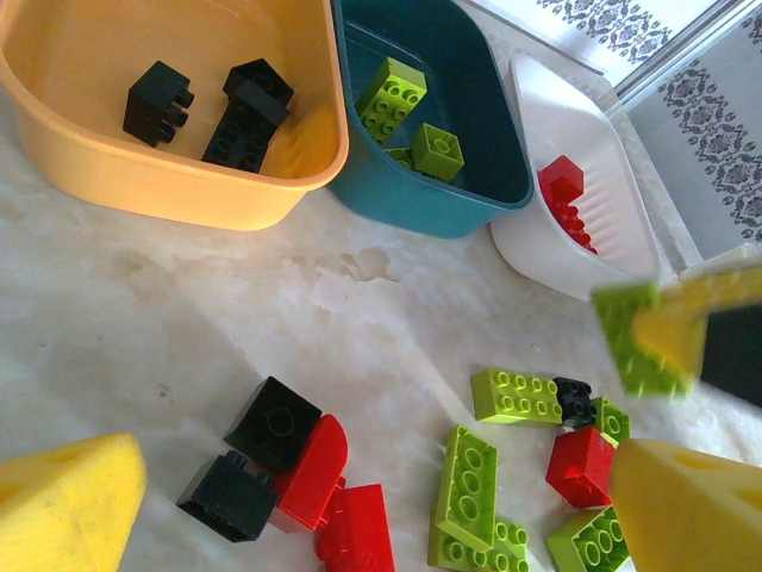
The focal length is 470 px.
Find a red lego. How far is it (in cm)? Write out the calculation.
Pixel: (584, 455)
Edges: (576, 506), (584, 428)
Span in pixels = sqrt((584 - 576)^2 + (506 - 428)^2) = 78 px
Actual span: about 5.2 cm
Distance = focal length * actual span / span in pixels = 470 * 5.2 / 78 = 31.3 cm
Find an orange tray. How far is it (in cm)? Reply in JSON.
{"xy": [73, 54], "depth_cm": 26.6}
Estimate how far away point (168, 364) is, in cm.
22.5
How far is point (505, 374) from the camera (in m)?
0.311
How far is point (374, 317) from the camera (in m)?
0.304
